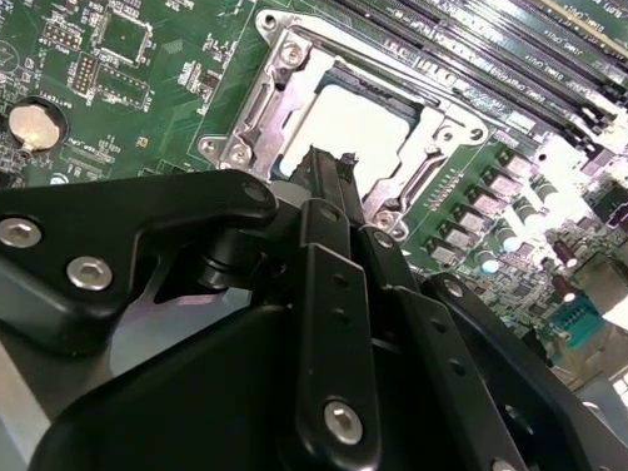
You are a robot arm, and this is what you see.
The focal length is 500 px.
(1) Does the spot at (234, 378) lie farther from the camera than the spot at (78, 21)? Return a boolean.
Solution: False
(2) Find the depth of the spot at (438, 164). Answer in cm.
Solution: 20.6
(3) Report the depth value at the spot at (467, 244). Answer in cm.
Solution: 23.6
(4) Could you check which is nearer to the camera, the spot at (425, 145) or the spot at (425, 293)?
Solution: spot at (425, 293)
